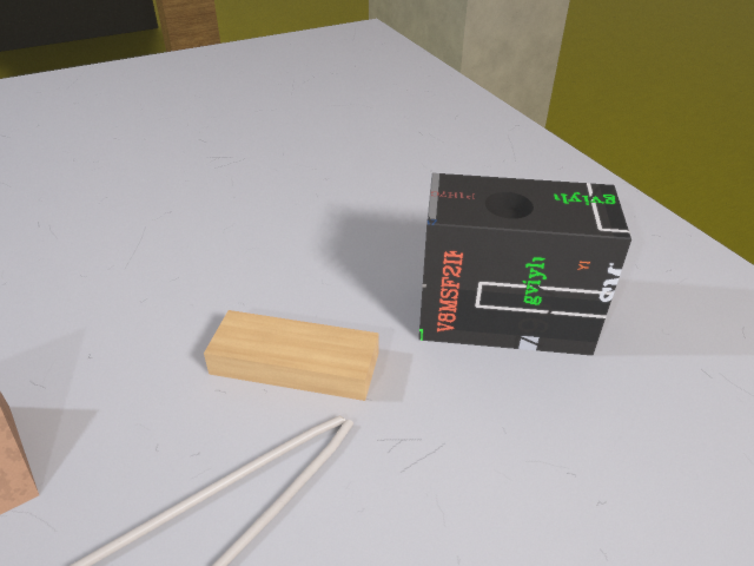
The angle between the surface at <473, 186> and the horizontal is 0 deg.
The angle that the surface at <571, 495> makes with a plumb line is 90 deg.
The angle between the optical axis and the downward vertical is 50 deg.
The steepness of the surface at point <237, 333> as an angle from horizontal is 0 deg.
